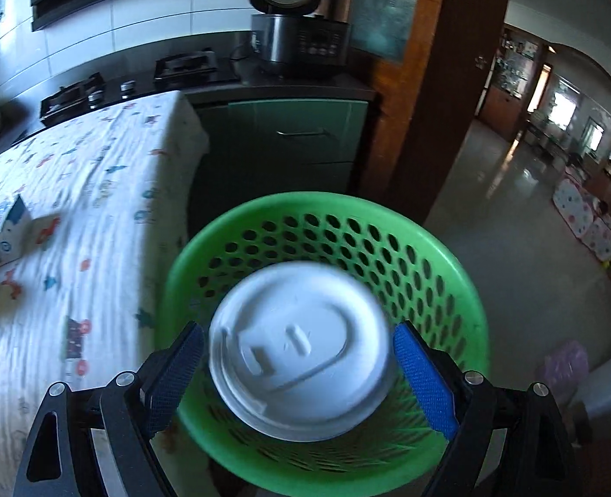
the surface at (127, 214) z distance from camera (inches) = 8.1
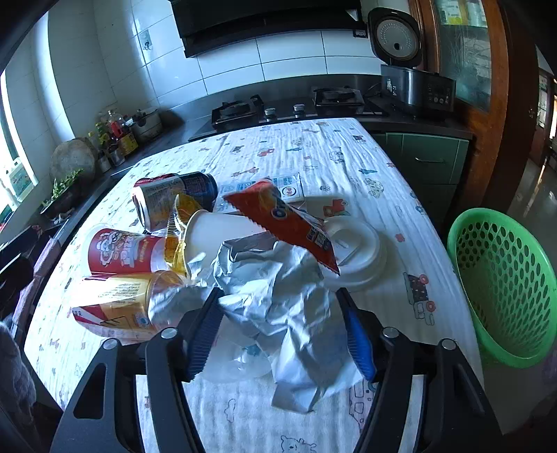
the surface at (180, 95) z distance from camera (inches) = 36.6
